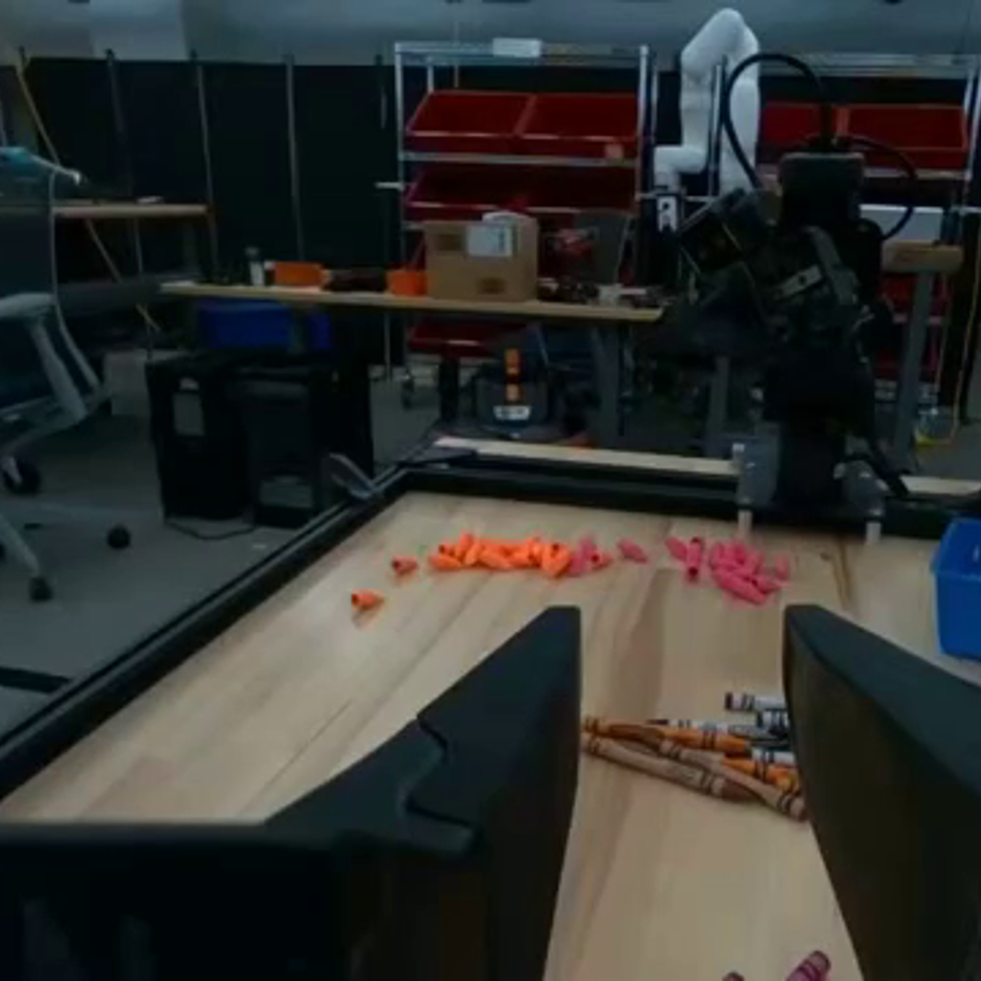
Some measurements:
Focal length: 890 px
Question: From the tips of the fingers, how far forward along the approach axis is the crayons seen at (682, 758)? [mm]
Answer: The crayons seen at (682, 758) lies ahead of the gripper tips, along the gripper axis, by 271 mm.

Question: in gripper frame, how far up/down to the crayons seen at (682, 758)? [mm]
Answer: The TCP, moving up or down in the gripper's frame to center on the crayons seen at (682, 758), needs to go 215 mm down.

